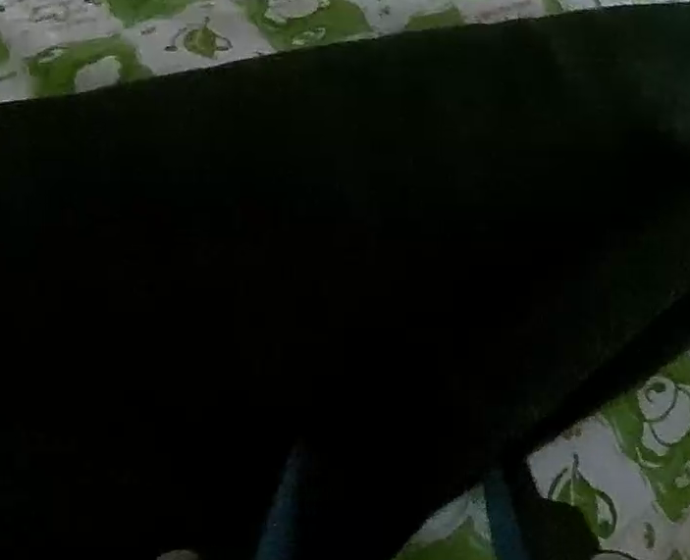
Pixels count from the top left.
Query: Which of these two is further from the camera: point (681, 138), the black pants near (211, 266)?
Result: point (681, 138)
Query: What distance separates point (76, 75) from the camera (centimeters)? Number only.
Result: 18
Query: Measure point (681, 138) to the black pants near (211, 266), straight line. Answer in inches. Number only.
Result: 7
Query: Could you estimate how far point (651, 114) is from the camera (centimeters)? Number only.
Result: 19
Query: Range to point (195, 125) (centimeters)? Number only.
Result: 15
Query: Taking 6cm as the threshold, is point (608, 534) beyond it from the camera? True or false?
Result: True.
